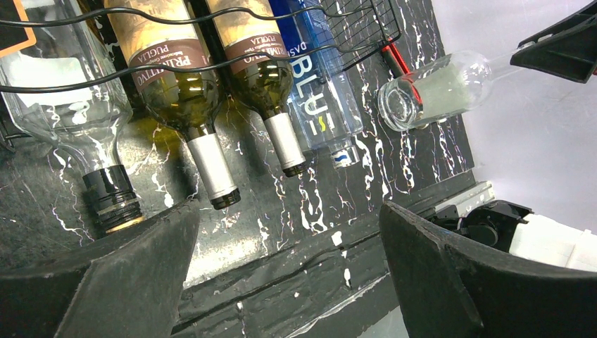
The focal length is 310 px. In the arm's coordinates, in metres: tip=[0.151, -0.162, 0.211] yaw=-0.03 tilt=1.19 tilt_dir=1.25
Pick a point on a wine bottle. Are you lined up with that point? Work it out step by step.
Wine bottle: pixel (183, 98)
Where the gripper would land if lowered vertically: (174, 224)
Gap right in the image: about -0.020 m (measured parallel to the ground, though from here the point appears right of the landing spot)
Gap up in the image: about 0.103 m
Image right, in the arm's axes = (cos(yaw), sin(yaw)) = (cos(-0.03), sin(-0.03)) = (1.000, -0.030)
Image up, in the arm's axes = (-sin(yaw), cos(yaw)) = (0.030, 1.000)
Move = gap right * image right + gap up * image up = -0.020 * (1.000, -0.030) + 0.103 * (0.030, 1.000) = (-0.017, 0.104) m
New position = tip + move = (0.151, -0.162) + (-0.017, 0.104) = (0.134, -0.058) m
Distance to move = sqrt((-0.017)^2 + 0.104^2) = 0.105 m
Lined up (within 0.02 m)? 0.105 >= 0.02, so no
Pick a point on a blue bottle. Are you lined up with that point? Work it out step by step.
Blue bottle: pixel (322, 102)
Where the gripper would land if lowered vertically: (174, 224)
Gap right in the image: about 0.139 m
Gap up in the image: about 0.144 m
Image right, in the arm's axes = (cos(yaw), sin(yaw)) = (cos(-0.03), sin(-0.03)) = (1.000, -0.030)
Image up, in the arm's axes = (-sin(yaw), cos(yaw)) = (0.030, 1.000)
Move = gap right * image right + gap up * image up = 0.139 * (1.000, -0.030) + 0.144 * (0.030, 1.000) = (0.143, 0.140) m
New position = tip + move = (0.151, -0.162) + (0.143, 0.140) = (0.294, -0.022) m
Distance to move = sqrt(0.143^2 + 0.140^2) = 0.200 m
Lined up (within 0.02 m)? 0.200 >= 0.02, so no
